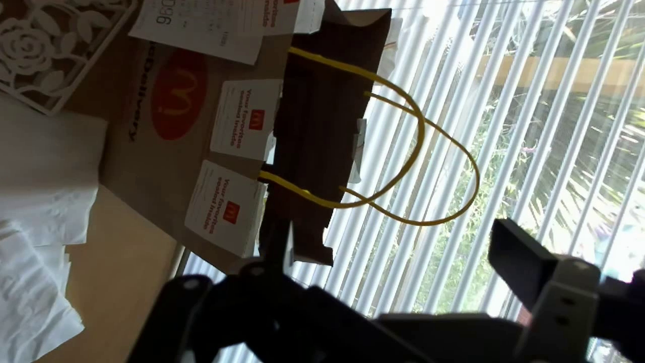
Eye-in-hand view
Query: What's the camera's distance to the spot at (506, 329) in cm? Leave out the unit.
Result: 9.1
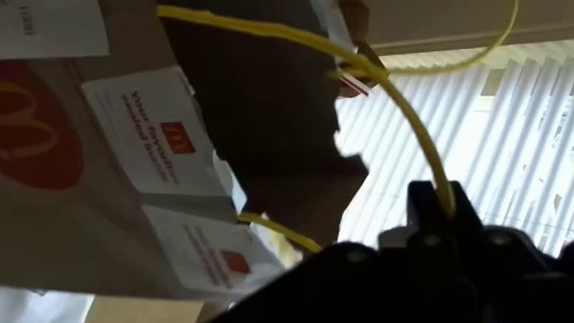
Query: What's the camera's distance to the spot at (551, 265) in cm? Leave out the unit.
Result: 11.5
